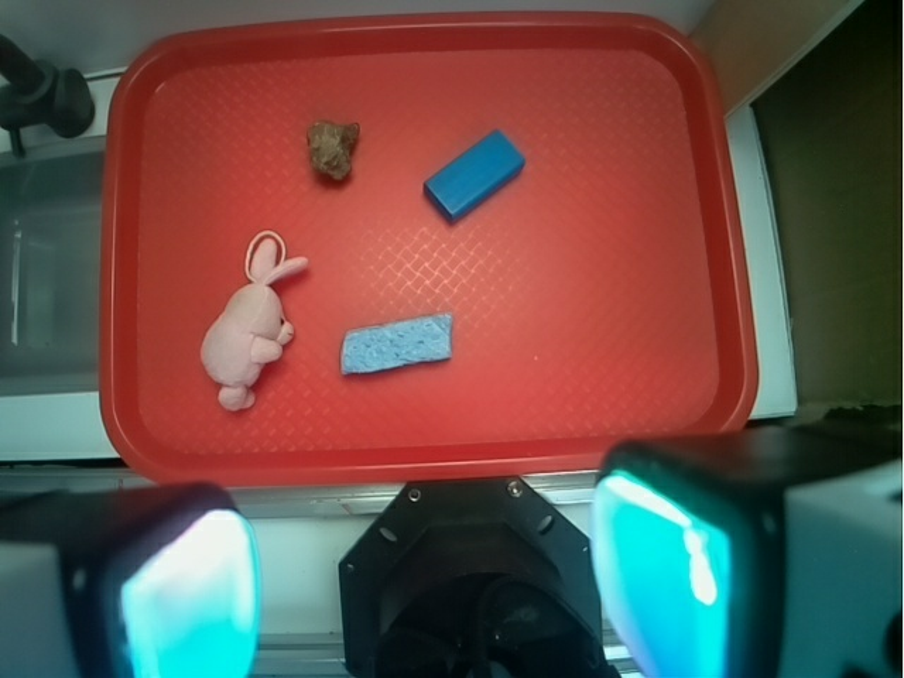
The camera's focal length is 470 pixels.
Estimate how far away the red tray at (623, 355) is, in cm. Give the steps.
Physical size ≈ 40.7 cm
Edge pixels: (101, 262), (740, 232)
Size in the image = sqrt((740 - 101)^2 + (262 - 232)^2) = 640 px
Depth = focal length * physical size / size in the image = 470 * 40.7 / 640 = 29.9 cm
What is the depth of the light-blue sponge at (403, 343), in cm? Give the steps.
Physical size ≈ 6.4 cm
Edge pixels: (341, 355), (451, 335)
Size in the image = sqrt((451 - 341)^2 + (355 - 335)^2) = 112 px
Depth = focal length * physical size / size in the image = 470 * 6.4 / 112 = 26.9 cm
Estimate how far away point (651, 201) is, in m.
0.302
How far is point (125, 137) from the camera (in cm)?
29.2
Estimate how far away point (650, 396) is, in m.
0.291
